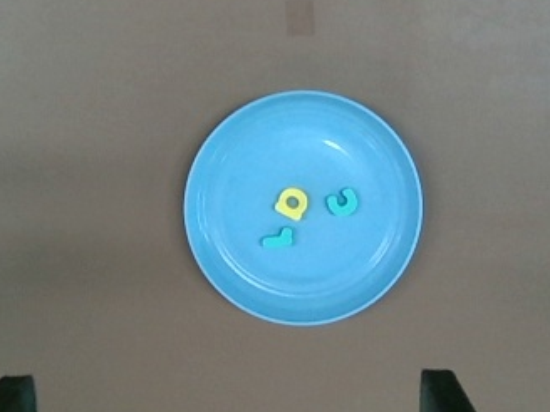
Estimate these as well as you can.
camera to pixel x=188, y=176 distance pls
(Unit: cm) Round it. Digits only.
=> 53
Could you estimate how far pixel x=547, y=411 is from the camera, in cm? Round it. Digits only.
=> 60
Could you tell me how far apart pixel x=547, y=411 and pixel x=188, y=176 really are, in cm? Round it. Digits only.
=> 38
